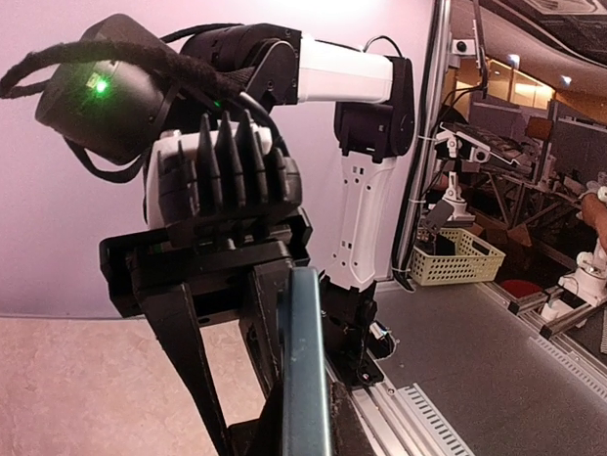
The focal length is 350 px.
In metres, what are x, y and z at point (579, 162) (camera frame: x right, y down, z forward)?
(2.621, -0.612, 2.516)

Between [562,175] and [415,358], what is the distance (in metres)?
3.196

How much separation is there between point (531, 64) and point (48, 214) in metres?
5.011

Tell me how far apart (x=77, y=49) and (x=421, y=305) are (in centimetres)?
76.0

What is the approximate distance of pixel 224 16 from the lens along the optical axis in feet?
1.673

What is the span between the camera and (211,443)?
36.9cm

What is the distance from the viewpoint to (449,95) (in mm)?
672

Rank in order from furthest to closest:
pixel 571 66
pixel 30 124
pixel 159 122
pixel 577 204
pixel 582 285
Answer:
1. pixel 571 66
2. pixel 577 204
3. pixel 582 285
4. pixel 30 124
5. pixel 159 122

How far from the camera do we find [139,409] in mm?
396

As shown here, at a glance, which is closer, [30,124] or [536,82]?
[30,124]

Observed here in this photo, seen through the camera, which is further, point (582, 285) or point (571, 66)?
point (571, 66)

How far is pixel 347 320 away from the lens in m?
0.503

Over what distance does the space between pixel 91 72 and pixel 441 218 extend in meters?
0.898

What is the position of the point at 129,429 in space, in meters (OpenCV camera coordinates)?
(-0.228, 0.264, 0.361)

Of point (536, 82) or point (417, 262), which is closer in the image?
point (417, 262)

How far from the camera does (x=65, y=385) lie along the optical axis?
1.297ft

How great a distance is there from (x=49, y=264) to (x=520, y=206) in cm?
387.4

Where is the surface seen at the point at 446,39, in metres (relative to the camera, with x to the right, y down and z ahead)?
(0.310, -0.407, 0.629)

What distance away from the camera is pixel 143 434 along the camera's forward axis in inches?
14.08

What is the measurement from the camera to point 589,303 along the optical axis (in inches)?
28.71

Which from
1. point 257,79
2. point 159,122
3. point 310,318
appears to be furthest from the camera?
point 257,79

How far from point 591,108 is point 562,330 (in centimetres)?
408.9

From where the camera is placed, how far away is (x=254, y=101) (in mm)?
193
